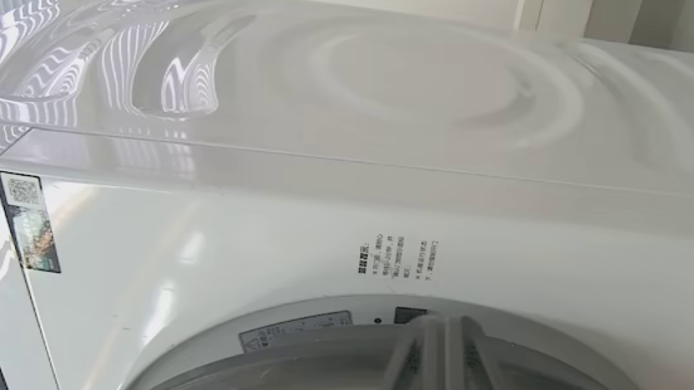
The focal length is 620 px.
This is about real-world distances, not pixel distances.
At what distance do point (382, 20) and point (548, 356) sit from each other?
1.443ft

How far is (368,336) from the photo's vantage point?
1.190ft

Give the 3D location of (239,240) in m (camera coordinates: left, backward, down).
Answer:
(0.064, -0.377, 0.028)

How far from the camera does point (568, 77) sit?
0.56 m

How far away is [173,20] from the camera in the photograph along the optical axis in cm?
62.6

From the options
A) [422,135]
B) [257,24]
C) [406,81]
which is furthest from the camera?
[257,24]

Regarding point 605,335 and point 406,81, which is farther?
point 406,81

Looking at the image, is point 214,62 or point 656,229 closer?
point 656,229

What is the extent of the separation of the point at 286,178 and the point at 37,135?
0.526ft

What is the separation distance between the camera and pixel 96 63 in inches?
20.42

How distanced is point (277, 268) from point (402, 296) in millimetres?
79

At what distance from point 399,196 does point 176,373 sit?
0.19m

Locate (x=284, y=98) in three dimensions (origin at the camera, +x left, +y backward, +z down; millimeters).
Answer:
(47, -479, -72)

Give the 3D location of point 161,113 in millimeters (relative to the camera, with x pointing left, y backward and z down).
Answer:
(126, -444, -55)

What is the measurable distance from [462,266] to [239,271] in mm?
137

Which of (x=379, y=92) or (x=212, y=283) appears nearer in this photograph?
(x=212, y=283)

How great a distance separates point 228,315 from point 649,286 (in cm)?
26.9

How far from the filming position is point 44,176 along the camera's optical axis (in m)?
0.38

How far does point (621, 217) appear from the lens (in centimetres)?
35.6

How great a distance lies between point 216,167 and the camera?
1.258ft

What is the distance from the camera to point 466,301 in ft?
1.25

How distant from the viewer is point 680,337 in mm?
384

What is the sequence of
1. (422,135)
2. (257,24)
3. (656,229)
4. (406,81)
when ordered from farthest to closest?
(257,24) > (406,81) > (422,135) > (656,229)
